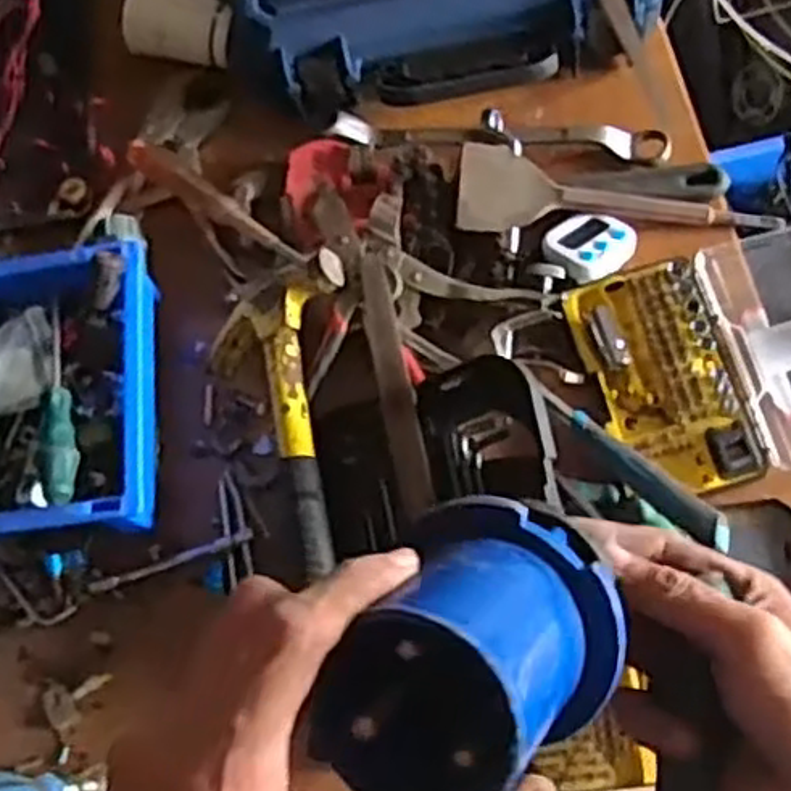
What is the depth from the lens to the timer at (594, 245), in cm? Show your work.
Edges: (540, 249), (637, 249)
True span parallel to the image plane ≈ 7.7 cm
Span in the image = 637 - 540 = 97 px
Focal length ≈ 1020 px
Depth = focal length * true span / span in the image = 1020 * 7.7 / 97 = 81.0 cm
